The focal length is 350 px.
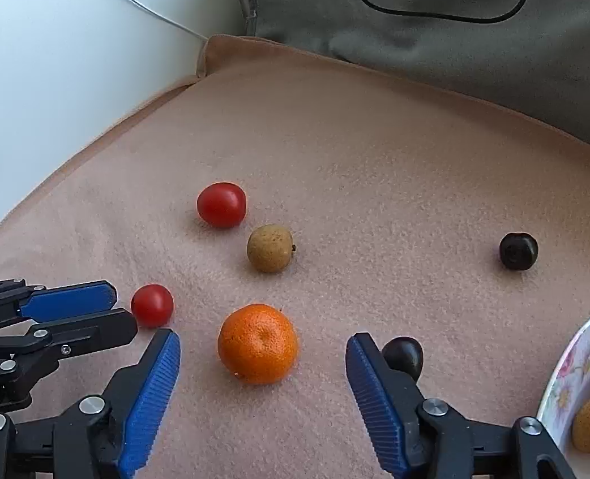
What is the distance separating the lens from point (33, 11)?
20.9 cm

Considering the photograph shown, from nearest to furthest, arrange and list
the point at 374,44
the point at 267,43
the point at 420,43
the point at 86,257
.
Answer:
the point at 86,257 < the point at 420,43 < the point at 374,44 < the point at 267,43

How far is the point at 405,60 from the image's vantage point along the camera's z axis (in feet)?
0.96

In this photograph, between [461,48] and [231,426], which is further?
[461,48]

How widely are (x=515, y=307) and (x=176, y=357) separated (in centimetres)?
17.6

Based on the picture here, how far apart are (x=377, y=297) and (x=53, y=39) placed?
0.37 m

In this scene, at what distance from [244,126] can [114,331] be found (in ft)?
0.75

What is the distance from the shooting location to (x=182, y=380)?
16.6cm

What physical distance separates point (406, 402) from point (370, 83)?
1.061ft

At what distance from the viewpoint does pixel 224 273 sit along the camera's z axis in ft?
0.68

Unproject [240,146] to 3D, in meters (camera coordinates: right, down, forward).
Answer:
(-0.046, -0.081, 0.293)

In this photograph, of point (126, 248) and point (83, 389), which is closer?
point (83, 389)

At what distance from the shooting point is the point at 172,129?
1.089ft

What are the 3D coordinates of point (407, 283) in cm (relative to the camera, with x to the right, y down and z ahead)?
(6.3, 2.4, 18.9)

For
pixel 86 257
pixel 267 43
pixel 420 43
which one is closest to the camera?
pixel 86 257

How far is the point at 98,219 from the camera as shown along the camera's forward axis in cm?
25.8

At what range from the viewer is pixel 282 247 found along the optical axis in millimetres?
197

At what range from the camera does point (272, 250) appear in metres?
0.20

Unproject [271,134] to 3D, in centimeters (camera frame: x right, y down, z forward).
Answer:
(-1.9, -9.2, 29.6)

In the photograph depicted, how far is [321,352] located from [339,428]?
0.134 ft

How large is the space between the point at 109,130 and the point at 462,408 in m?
0.41

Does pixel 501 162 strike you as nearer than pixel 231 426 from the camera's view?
No

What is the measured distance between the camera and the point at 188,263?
0.707 ft
